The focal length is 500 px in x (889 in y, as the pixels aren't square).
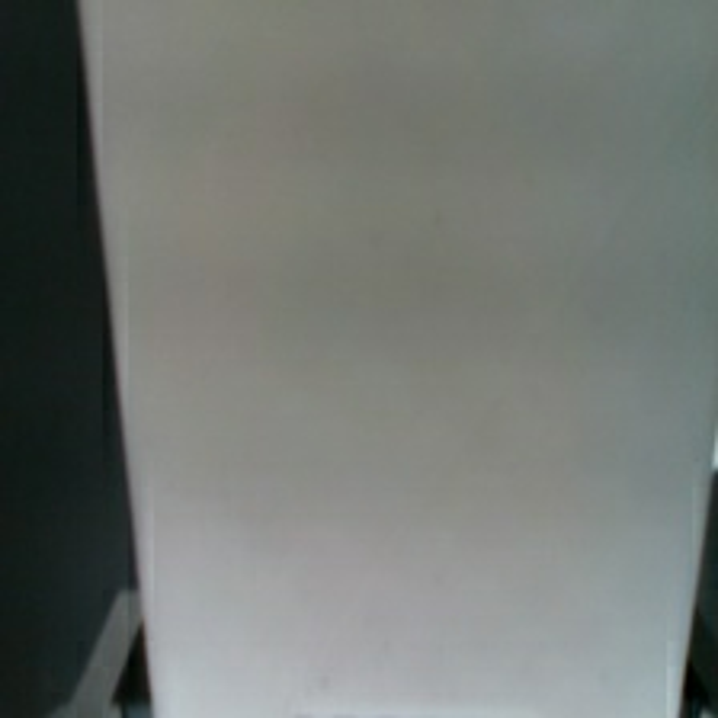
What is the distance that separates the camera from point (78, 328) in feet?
0.78

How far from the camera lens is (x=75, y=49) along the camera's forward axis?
0.694 feet

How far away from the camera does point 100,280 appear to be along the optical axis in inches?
9.11

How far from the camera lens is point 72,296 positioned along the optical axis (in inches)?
9.26

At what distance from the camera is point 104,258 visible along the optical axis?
229mm

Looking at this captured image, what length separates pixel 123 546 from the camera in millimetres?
264
